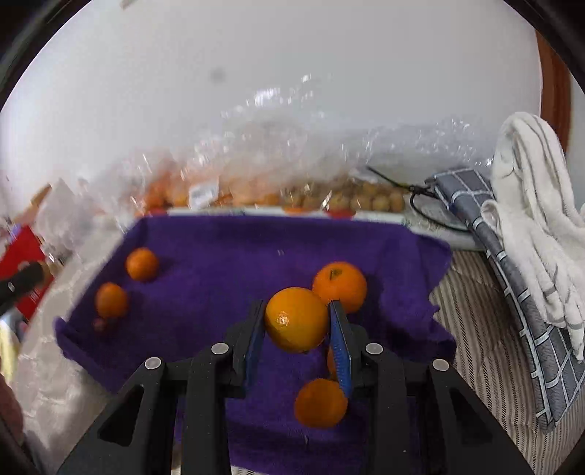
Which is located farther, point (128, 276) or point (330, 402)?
point (128, 276)

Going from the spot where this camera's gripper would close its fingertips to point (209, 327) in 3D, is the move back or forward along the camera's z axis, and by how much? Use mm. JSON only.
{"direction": "forward", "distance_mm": 43}

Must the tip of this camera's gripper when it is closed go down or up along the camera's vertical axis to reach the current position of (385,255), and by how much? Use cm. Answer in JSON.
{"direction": "up", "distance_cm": 3.1}

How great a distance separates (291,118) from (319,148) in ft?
0.188

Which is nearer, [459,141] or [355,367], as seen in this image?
[355,367]

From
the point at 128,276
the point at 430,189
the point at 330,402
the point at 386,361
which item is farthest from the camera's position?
the point at 430,189

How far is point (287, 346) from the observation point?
100mm

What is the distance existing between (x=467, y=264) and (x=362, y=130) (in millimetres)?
191

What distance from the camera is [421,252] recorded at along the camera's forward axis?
0.583ft

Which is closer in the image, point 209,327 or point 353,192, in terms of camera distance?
point 209,327

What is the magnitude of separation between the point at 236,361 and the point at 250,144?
29.2 centimetres

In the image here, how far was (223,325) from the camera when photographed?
0.173 meters

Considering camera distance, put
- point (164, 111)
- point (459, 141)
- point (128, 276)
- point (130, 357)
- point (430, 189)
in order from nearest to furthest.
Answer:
point (130, 357) → point (459, 141) → point (128, 276) → point (430, 189) → point (164, 111)

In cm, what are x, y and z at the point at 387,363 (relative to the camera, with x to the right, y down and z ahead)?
(3.2, 4.0, 6.8)

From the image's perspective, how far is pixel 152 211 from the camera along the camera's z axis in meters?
0.282

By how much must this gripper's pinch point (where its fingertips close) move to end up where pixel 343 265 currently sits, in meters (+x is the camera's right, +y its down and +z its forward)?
(0.034, -0.024, 0.036)

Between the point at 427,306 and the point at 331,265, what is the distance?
77 millimetres

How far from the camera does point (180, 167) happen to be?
30.6 cm

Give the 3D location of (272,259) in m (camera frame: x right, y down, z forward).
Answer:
(-0.024, 0.010, 0.223)

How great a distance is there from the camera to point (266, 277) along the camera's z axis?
8.19 inches

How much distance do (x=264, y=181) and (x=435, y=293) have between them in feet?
0.778

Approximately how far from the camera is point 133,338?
16.1 cm

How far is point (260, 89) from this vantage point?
276 millimetres

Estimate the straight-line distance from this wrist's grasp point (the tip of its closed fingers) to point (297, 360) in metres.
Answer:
0.046

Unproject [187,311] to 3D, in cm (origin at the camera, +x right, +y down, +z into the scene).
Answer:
(-10.0, 5.8, 18.4)

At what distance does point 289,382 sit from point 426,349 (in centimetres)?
9.2

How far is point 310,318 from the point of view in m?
0.102
